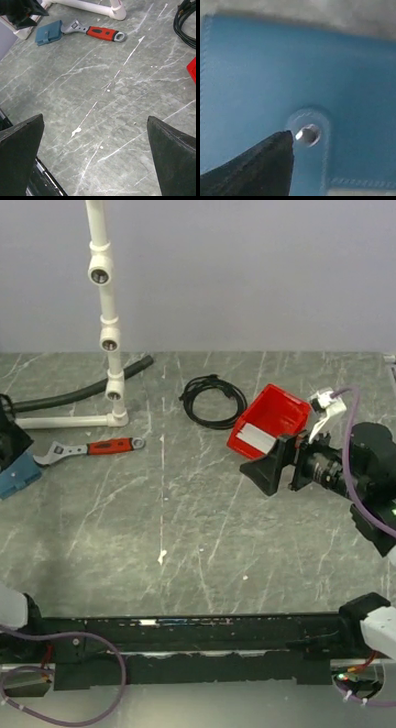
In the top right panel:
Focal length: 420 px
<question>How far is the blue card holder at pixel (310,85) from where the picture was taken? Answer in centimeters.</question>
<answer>19.6 cm</answer>
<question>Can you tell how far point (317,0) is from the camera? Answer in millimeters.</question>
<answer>207 mm</answer>
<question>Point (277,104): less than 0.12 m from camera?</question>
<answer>no</answer>
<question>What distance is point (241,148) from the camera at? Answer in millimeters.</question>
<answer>200 mm</answer>
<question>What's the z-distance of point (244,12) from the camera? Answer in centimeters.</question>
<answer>20.8 cm</answer>
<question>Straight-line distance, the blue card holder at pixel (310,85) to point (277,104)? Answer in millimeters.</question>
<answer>17 mm</answer>
